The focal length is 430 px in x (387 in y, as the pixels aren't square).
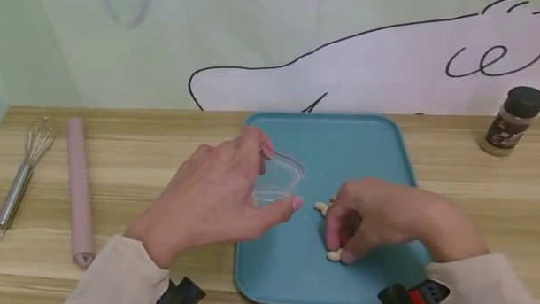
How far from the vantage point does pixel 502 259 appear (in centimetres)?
41.7

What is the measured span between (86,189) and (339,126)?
36.3 cm

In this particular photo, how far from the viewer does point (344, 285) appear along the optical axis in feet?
1.69

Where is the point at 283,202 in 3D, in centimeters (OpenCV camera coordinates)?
(1.1, 5.1, 42.1)

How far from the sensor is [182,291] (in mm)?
395

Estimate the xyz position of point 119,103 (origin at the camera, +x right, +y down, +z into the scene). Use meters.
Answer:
(-0.242, -0.086, 0.668)

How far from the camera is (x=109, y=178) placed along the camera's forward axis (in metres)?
0.58

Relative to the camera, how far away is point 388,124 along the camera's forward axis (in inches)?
25.63

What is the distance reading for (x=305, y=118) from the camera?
64.8cm

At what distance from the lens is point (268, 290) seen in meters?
0.50

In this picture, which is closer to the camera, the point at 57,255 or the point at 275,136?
the point at 57,255

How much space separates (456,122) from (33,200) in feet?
2.01

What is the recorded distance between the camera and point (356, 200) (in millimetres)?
486

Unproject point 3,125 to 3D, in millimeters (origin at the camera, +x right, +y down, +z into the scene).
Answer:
(-424, -43, 630)

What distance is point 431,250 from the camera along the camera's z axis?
1.438 feet

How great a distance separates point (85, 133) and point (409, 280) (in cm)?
47.7

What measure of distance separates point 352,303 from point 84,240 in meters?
0.31

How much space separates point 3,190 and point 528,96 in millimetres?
694

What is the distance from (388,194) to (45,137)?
0.48 metres

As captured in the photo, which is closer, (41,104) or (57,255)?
(57,255)
